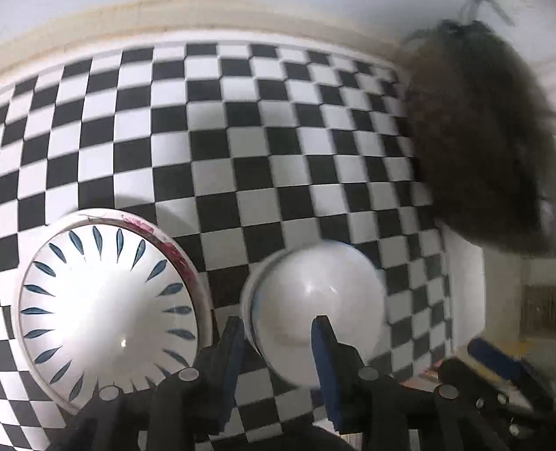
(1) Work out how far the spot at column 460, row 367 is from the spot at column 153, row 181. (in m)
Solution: Just about 0.32 m.
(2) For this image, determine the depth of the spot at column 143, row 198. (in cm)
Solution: Its depth is about 26 cm.
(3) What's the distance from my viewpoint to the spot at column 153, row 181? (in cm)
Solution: Maybe 27 cm.
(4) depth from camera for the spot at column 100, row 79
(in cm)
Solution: Estimated at 25 cm.
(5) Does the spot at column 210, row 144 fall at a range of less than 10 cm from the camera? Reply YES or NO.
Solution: NO
